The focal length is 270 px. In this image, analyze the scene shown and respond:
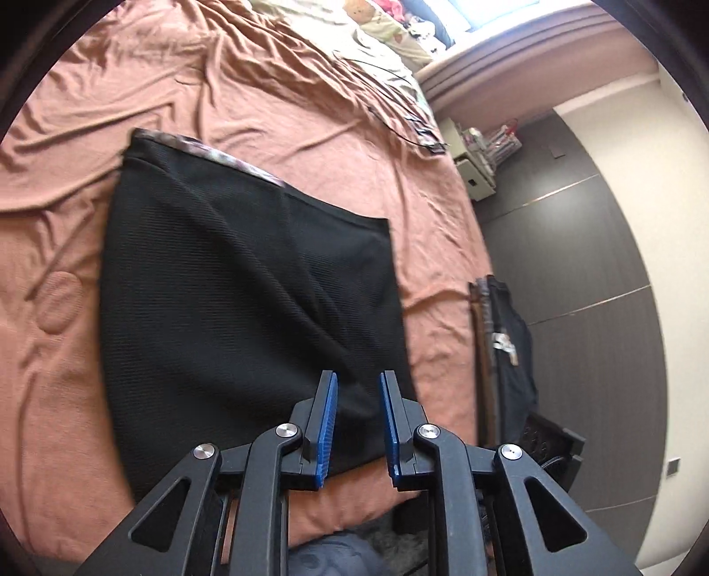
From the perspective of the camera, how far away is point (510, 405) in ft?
1.449

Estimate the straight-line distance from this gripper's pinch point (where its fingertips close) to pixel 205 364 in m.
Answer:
0.130

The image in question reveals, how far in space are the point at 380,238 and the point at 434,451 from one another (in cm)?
33.6

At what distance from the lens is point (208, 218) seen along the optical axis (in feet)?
0.683

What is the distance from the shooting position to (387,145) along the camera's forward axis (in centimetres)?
51.7

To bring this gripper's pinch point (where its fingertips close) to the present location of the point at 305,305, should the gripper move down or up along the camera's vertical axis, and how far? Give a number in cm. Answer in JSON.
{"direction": "up", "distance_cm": 3.7}

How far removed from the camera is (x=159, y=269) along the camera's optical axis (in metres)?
0.173

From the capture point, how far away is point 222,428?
0.180 m

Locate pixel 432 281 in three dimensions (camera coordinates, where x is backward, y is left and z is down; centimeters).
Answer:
(-47.2, -13.5, -4.7)

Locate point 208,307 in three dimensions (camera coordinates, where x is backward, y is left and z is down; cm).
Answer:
(-19.8, 12.0, -0.1)

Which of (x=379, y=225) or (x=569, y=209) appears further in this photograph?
(x=569, y=209)

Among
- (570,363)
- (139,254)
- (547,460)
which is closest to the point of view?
(547,460)

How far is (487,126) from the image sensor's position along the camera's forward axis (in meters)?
1.310

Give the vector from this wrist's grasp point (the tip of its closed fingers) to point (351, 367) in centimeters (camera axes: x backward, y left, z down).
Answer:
(-14.9, 0.6, 2.7)

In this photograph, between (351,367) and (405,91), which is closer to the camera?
(351,367)

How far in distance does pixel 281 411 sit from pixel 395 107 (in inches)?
29.38

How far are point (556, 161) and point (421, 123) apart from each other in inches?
49.76

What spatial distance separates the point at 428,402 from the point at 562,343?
1.226m

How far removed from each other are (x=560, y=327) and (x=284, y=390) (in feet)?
4.805

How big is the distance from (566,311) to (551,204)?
64.2cm

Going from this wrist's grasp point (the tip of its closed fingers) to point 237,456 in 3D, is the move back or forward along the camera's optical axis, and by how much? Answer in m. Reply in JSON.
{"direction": "back", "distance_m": 0.060}

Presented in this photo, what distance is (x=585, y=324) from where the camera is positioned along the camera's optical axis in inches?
40.72

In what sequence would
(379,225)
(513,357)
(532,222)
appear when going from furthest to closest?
(532,222) → (513,357) → (379,225)

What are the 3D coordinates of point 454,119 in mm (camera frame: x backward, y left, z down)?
(-1293, -597, -1152)

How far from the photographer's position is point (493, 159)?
4.537 feet

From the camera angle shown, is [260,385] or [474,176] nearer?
[260,385]

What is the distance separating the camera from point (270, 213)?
0.261m
